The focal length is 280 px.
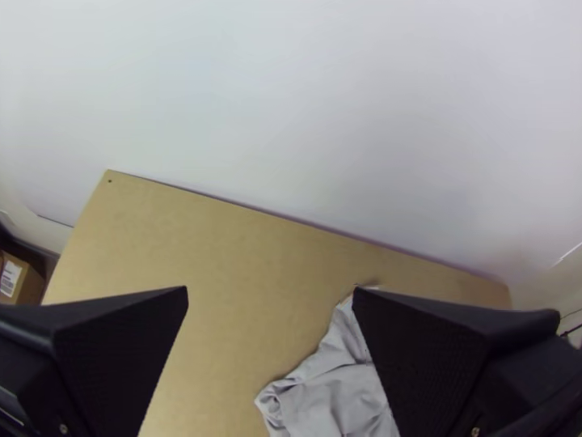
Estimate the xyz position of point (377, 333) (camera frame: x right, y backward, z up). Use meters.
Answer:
(0.030, -0.088, -0.039)

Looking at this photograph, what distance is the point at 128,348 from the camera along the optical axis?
5.9 cm

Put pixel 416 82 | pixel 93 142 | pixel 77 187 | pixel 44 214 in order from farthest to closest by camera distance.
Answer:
pixel 44 214 > pixel 77 187 > pixel 93 142 > pixel 416 82

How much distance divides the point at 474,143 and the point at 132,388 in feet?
1.670

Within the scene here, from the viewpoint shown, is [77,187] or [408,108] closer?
[408,108]

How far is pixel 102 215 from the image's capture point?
41.9 centimetres

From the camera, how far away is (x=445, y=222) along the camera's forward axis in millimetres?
555

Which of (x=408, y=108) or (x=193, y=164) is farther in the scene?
(x=193, y=164)

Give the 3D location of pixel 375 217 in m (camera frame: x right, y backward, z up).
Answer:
(0.175, -0.561, 0.003)

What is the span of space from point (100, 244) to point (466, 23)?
63.8 centimetres

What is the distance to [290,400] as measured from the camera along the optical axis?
1.187 ft

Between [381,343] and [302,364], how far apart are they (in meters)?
0.374

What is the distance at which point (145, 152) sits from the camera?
442 millimetres

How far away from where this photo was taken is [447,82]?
309mm

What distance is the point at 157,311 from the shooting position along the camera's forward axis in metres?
0.077

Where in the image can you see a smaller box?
(22,281)

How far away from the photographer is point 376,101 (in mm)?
351

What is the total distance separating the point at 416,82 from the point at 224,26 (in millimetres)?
258
